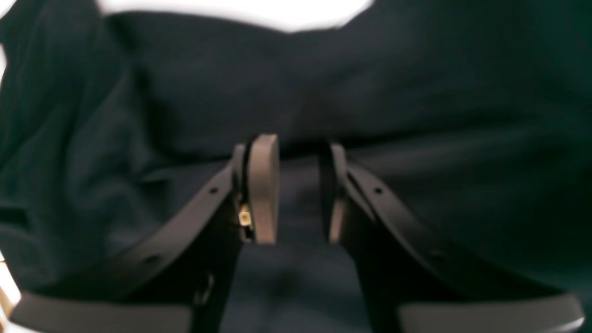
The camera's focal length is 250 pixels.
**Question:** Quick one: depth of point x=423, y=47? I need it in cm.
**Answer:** That's 11.7 centimetres.

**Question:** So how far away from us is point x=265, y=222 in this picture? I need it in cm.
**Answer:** Depth: 9.5 centimetres.

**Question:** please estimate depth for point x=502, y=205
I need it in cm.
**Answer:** I'd estimate 11.2 centimetres.

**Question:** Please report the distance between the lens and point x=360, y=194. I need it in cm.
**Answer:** About 8.2 centimetres from the camera.

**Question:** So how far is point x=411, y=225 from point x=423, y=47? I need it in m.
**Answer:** I'd say 0.092 metres.

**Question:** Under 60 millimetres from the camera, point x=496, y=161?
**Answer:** No.

